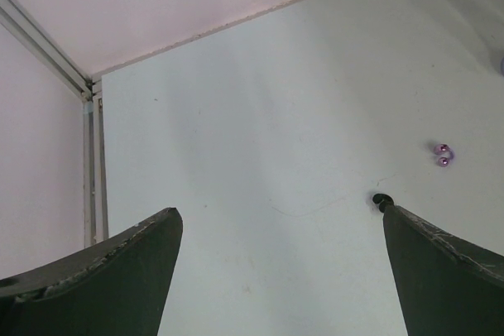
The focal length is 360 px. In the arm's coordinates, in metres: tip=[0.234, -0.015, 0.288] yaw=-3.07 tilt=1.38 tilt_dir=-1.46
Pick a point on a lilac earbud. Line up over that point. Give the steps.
Lilac earbud: pixel (443, 154)
Where the gripper would land: (335, 309)
Gap right in the picture ≈ 0.152 m
Gap up in the picture ≈ 0.182 m
Picture right, in the arm's axes = (cos(yaw), sin(yaw)) = (cos(-3.07), sin(-3.07)) = (-0.997, -0.072)
Picture up, in the arm's axes = (-sin(yaw), cos(yaw)) = (0.072, -0.997)
Move = gap right × picture right + gap up × picture up = 0.152 × (-0.997, -0.072) + 0.182 × (0.072, -0.997) = (-0.138, -0.192) m
Target = tip + move = (0.234, -0.015) + (-0.138, -0.192) = (0.096, -0.207) m
Length of the move = √((-0.138)² + (-0.192)²) = 0.236 m
Already lined up (within 0.02 m)? 0.236 ≥ 0.02, so no
